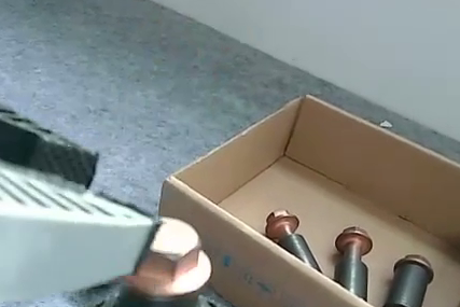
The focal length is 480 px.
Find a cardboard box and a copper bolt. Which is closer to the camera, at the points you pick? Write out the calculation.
Cardboard box: at (316, 162), depth: about 35.2 cm
Copper bolt: at (282, 223), depth: about 28.5 cm
Comparison: 28.5 < 35.2
Answer: copper bolt
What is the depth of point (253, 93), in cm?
44.3
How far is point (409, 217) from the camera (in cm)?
32.7
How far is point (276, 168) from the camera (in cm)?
35.3
